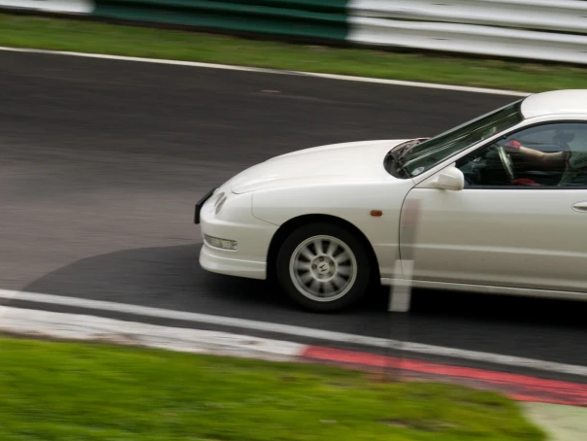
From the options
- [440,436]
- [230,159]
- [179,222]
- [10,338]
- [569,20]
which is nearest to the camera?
[440,436]

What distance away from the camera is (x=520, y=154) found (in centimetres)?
1352

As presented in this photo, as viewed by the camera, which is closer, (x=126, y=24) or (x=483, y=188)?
(x=483, y=188)

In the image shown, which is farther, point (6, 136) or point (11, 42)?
point (11, 42)

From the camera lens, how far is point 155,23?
98.2ft

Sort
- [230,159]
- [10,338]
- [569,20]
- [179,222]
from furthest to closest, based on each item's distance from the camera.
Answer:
1. [569,20]
2. [230,159]
3. [179,222]
4. [10,338]

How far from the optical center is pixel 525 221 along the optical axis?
43.6 feet

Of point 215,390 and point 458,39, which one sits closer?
point 215,390

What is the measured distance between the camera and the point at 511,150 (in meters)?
13.6

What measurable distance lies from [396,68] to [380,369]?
1493 cm

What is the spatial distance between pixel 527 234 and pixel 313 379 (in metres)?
2.51

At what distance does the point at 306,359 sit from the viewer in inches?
493

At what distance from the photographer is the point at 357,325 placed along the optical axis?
1374 centimetres

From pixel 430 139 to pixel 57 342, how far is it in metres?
3.73

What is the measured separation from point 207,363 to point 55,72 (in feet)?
46.6

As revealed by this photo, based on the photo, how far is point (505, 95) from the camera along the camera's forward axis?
980 inches

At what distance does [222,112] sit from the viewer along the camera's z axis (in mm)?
23376

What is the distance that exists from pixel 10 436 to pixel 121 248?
700 cm

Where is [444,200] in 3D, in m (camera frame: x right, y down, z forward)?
(0.94, -0.12, 13.46)

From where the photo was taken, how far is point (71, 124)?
73.0ft

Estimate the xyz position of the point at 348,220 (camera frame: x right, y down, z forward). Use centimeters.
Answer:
(35, 0, 1367)

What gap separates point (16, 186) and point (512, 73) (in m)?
9.77

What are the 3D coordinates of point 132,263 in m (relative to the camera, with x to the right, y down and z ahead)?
(-1.16, 0.31, 15.70)
